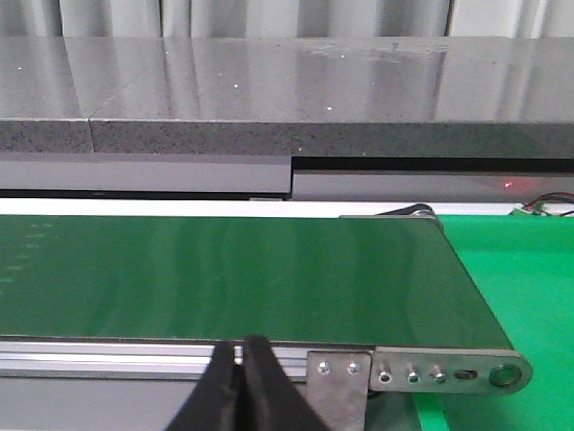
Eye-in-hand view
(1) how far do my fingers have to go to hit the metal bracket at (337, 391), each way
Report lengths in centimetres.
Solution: right by 5.1 centimeters, then down by 10.7 centimeters, then forward by 13.8 centimeters
